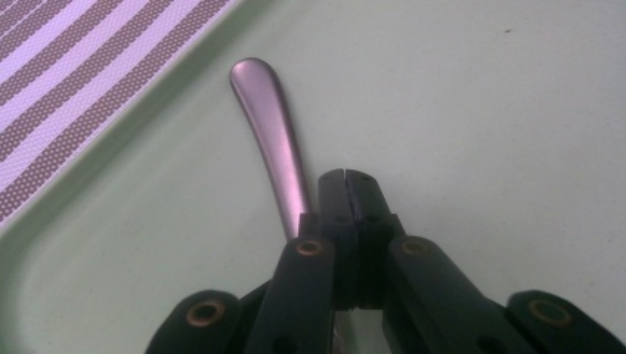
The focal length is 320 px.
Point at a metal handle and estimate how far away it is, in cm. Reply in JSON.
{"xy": [272, 133], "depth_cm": 12.3}
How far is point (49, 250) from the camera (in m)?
0.119
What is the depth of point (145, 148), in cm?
12.7
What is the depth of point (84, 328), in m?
0.112
